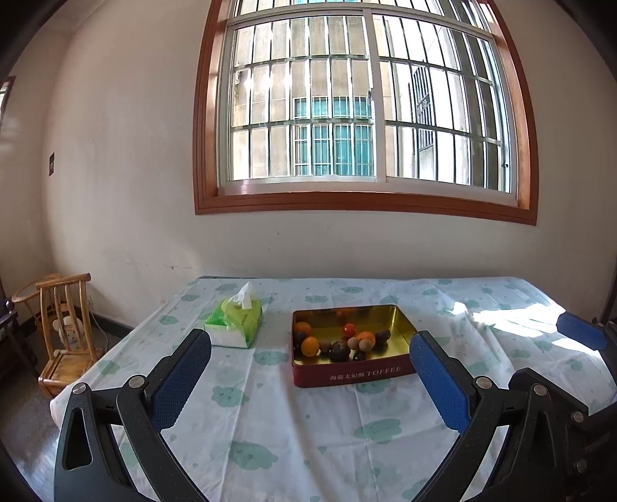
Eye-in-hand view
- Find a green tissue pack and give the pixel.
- (235, 320)
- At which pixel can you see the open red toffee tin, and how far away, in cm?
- (347, 376), 35 cm
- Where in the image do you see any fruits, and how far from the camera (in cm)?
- (337, 346), 42 cm
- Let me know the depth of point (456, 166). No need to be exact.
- 91 cm.
